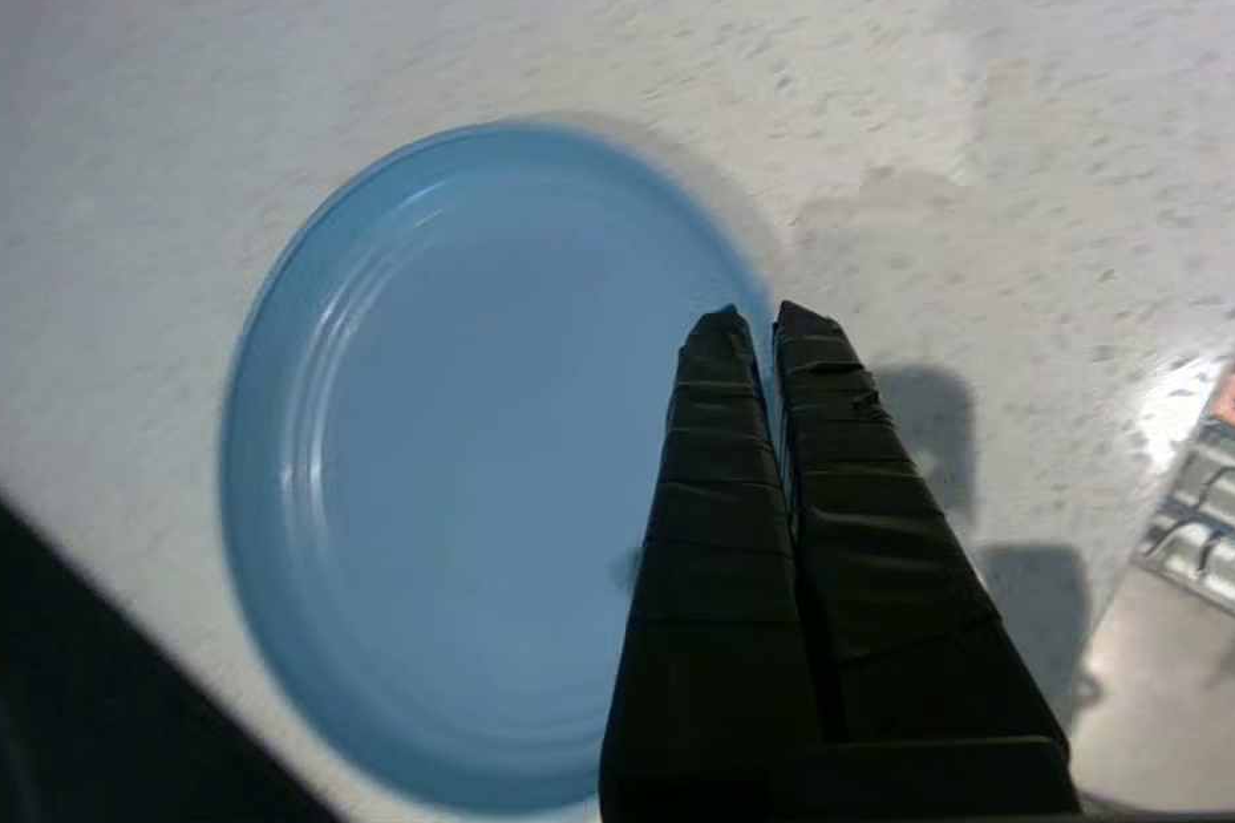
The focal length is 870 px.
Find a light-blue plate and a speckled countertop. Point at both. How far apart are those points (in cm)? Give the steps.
Light-blue plate: pixel (462, 448), depth ≈ 25.4 cm
Speckled countertop: pixel (901, 49), depth ≈ 24.2 cm
Difference across the image ≈ 16.9 cm
Depth difference = 25.4 - 24.2 = 1.2 cm
Straight-line distance = √(difference across the image² + depth difference²) = √(16.9² + 1.2²) = 16.9 cm
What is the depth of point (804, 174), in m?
0.25
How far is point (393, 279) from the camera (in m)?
0.26
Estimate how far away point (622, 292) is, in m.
0.24
